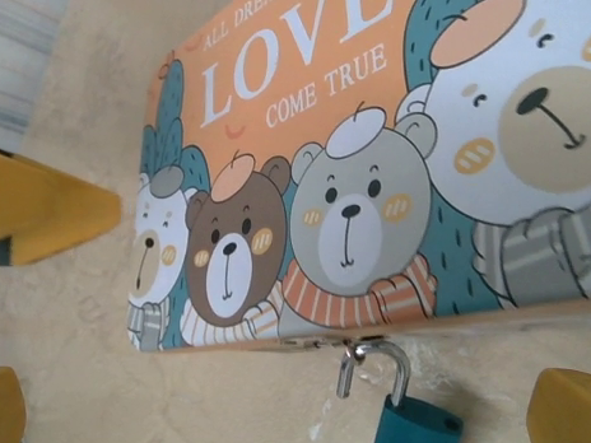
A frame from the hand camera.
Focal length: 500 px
> Estimate the distance from the camera to the small blue-green padlock at (x=417, y=437). (Unit: millimeters) No need to be exact.
roughly 155 mm
> Estimate the distance from the camera to point (x=154, y=87). (Unit: millimeters) No need to be exact.
roughly 219 mm
> Estimate the distance from the camera to point (x=555, y=116). (Unit: millimeters) No need to be exact.
roughly 95 mm
> Estimate the distance from the camera to point (x=442, y=49). (Unit: millimeters) No need to be exact.
roughly 115 mm
> Estimate the distance from the camera to point (x=441, y=88). (Unit: millimeters) No need to be exact.
roughly 113 mm
